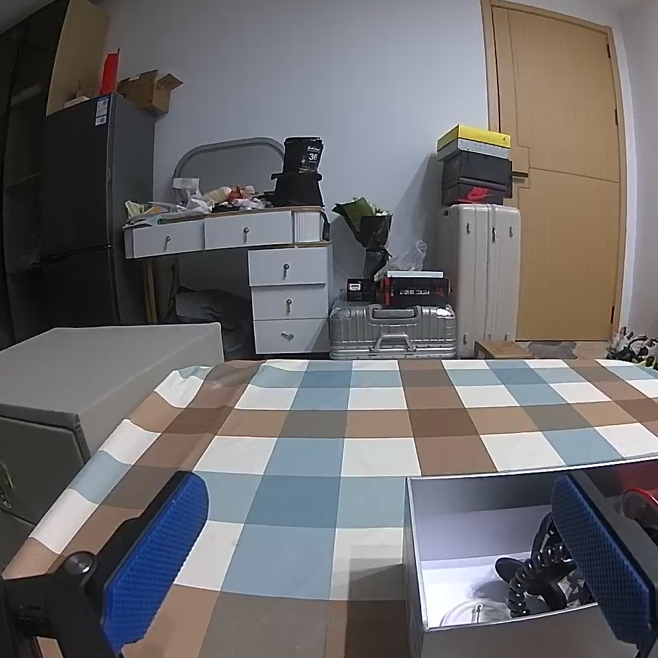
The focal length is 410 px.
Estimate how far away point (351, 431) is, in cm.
38.4
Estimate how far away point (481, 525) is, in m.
0.210
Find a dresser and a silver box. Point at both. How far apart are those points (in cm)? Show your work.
Dresser: at (288, 254), depth ≈ 162.0 cm
Silver box: at (365, 331), depth ≈ 148.5 cm
Gap in the image plane ≈ 46.8 cm
Depth gap = 162.0 − 148.5 = 13.5 cm
Distance = √(gap in the image plane² + depth gap²) = √(46.8² + 13.5²) = 48.7 cm
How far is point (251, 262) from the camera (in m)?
1.613
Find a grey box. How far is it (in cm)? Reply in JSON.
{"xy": [461, 522], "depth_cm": 20.9}
